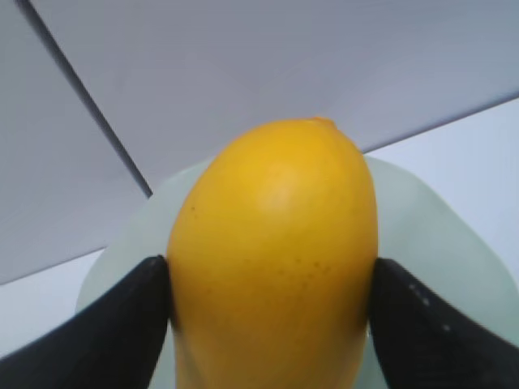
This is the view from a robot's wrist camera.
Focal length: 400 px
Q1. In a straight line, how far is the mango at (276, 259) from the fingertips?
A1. 3.0cm.

